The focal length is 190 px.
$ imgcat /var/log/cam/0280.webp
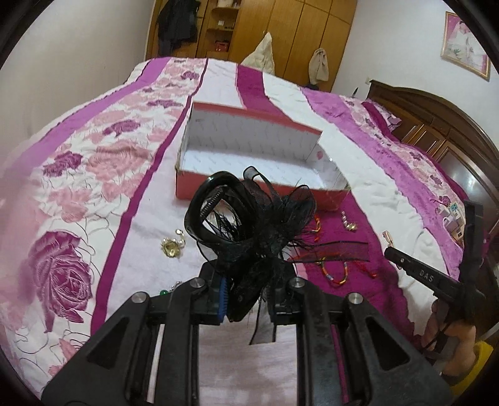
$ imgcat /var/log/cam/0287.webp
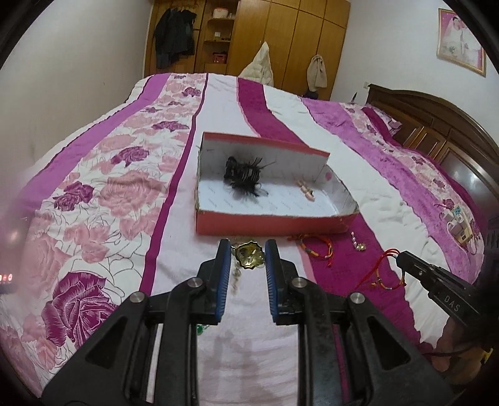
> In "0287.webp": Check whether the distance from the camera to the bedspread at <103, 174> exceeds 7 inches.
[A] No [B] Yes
B
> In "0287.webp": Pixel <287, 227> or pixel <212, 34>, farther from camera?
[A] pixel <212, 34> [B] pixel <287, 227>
A
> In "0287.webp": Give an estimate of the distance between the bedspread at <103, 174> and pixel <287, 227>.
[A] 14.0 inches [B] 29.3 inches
A
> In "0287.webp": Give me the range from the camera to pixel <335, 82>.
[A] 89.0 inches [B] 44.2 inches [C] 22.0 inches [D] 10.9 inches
A
